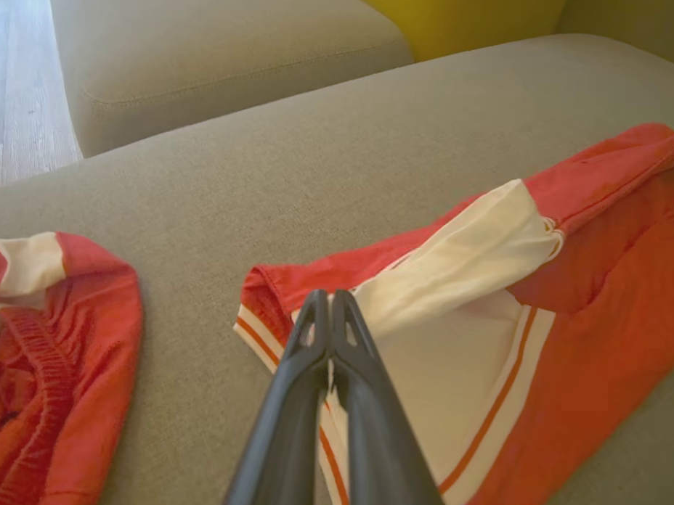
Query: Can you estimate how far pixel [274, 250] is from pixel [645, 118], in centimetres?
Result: 43.1 centimetres
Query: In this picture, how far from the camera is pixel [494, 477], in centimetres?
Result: 15.9 centimetres
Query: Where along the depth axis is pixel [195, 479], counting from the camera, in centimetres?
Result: 16.3 centimetres
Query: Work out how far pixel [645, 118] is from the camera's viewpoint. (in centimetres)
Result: 38.7 centimetres
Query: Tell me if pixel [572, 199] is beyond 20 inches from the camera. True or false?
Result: false
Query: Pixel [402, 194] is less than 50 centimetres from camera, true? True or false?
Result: true
